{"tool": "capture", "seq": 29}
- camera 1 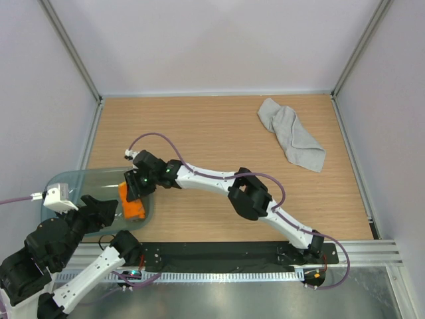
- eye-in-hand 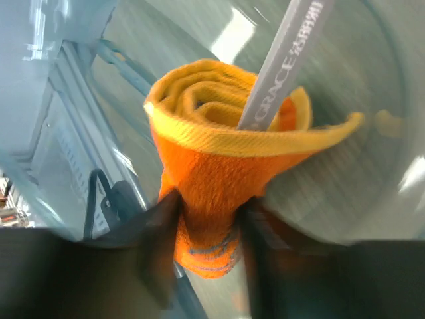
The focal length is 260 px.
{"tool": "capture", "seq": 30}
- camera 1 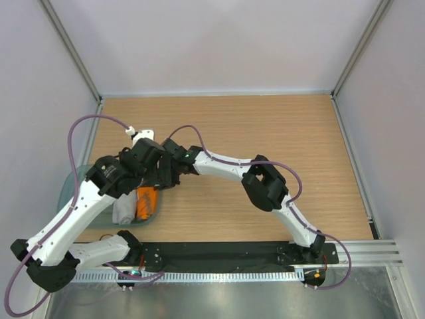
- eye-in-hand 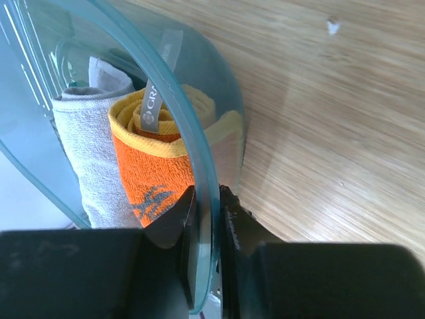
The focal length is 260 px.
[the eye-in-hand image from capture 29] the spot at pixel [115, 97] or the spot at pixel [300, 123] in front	the spot at pixel [300, 123]
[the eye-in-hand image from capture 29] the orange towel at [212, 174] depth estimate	9.2 cm
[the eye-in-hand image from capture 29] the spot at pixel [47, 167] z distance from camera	45.9 cm
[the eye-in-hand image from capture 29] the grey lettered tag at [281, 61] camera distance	8.1 cm
